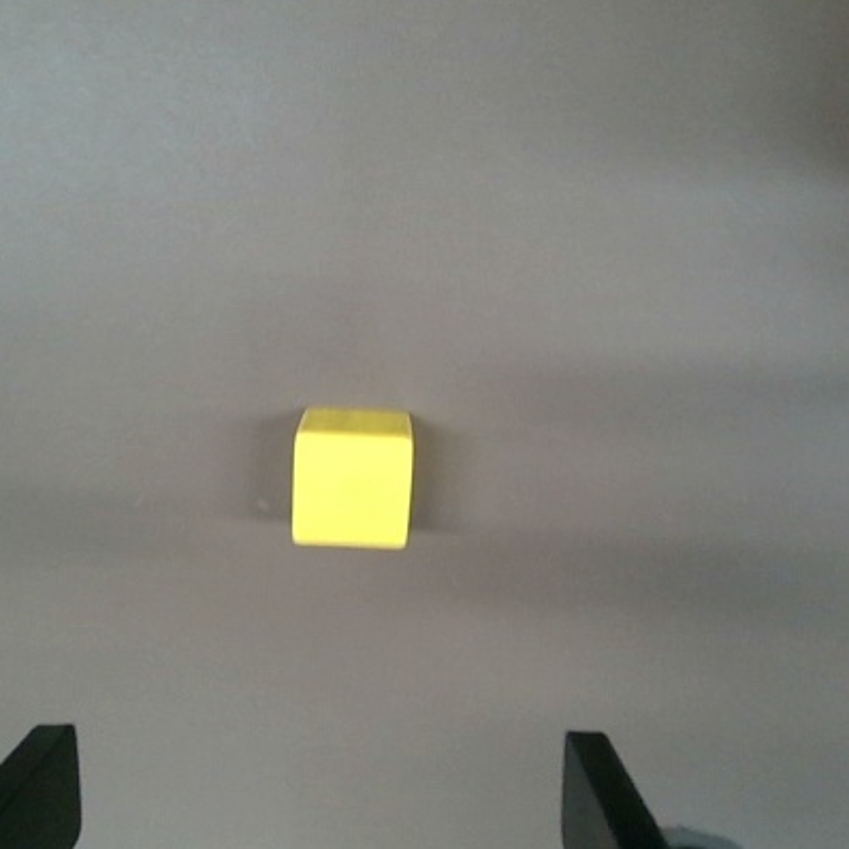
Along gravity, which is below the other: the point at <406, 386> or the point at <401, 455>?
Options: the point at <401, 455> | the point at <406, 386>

the point at <406, 386>

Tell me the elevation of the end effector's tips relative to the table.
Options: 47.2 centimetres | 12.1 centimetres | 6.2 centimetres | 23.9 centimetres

23.9 centimetres

